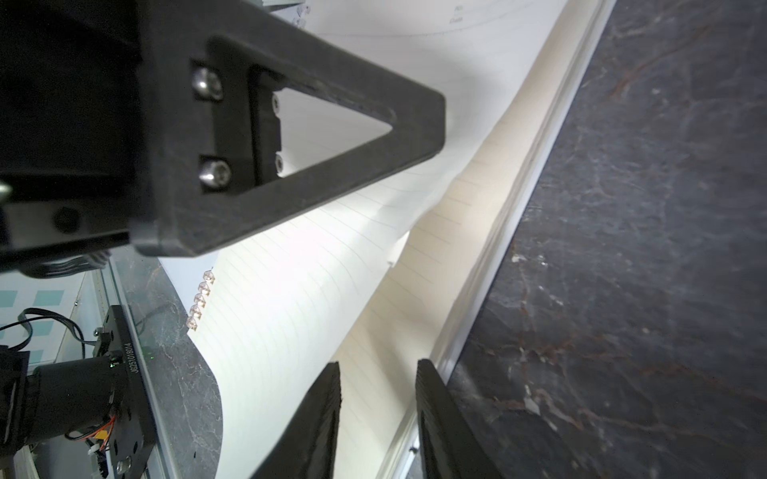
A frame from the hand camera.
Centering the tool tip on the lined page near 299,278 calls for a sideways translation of 0.044m to the left.
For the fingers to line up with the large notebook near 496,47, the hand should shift 0.049m to the right.
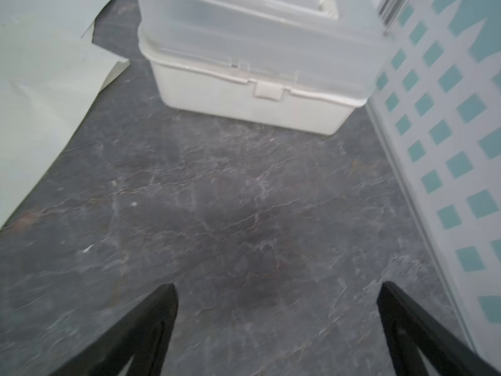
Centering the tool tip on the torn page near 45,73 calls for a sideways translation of 0.280m to the left.
